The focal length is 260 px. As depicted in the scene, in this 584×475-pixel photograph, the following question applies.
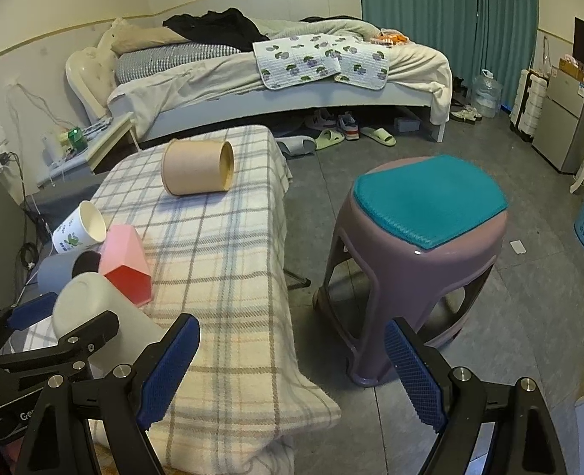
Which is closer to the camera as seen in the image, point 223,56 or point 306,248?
point 306,248

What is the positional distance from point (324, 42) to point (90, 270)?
4.495ft

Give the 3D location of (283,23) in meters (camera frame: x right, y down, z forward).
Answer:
(-0.069, -1.632, 1.513)

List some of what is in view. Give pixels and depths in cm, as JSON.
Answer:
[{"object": "purple stool", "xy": [417, 258], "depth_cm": 33.0}]

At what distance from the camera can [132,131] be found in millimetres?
1118

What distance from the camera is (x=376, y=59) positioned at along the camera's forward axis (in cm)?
104.3

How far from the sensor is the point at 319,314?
30.53 inches

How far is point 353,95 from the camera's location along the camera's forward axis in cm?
119.1

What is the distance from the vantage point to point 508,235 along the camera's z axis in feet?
2.907

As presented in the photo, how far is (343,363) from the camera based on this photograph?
663mm

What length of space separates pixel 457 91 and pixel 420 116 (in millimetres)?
1492

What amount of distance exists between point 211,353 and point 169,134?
1439 millimetres

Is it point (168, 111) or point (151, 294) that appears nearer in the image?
point (151, 294)

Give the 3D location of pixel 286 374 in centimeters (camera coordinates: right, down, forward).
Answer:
(-0.5, 12.1, 21.0)

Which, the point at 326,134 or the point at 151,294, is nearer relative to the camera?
the point at 151,294

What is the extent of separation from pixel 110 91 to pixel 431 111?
1889mm

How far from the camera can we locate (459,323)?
542 millimetres

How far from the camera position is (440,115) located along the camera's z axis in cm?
121.6
